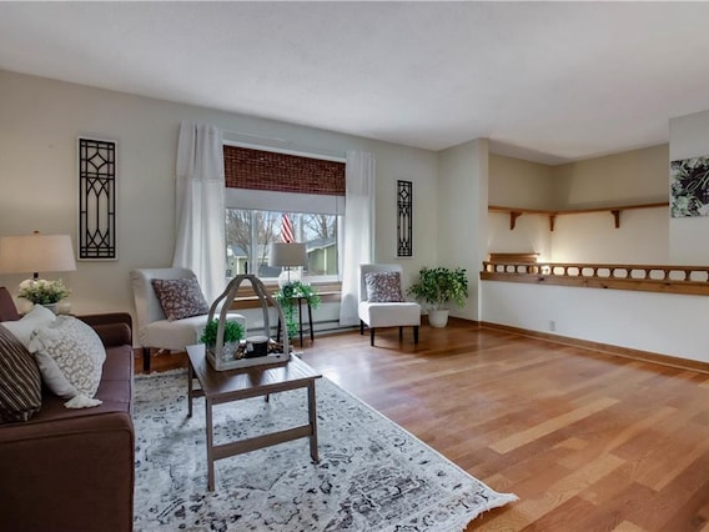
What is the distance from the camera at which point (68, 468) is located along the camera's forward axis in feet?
3.78

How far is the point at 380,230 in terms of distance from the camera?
549cm

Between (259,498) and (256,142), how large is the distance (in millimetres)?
3849

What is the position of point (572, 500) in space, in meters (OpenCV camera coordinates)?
(0.97, 1.04, 1.67)

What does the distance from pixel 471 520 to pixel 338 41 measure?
3.05 meters

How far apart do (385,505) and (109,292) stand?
11.2 feet

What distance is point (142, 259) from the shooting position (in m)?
4.00

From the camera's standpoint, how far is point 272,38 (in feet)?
9.32

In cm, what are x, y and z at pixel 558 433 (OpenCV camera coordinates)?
(123, 101, 227)

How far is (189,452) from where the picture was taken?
2.11 m

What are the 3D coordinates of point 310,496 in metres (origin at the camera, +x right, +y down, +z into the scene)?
(-0.19, 1.02, 1.72)

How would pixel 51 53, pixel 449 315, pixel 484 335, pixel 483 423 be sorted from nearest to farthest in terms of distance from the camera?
1. pixel 483 423
2. pixel 51 53
3. pixel 484 335
4. pixel 449 315

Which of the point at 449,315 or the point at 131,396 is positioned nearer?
the point at 131,396

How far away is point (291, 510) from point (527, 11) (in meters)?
3.12

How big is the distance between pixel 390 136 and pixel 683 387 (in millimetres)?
4144

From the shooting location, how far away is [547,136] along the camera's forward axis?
204 inches

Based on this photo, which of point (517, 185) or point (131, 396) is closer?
point (131, 396)

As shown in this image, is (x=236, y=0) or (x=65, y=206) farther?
(x=65, y=206)

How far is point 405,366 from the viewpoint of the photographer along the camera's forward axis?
143 inches

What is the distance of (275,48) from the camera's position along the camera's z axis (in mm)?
2978

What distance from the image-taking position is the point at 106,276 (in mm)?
3839

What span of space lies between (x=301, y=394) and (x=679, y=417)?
8.46 ft

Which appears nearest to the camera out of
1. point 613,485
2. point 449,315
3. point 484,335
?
point 613,485
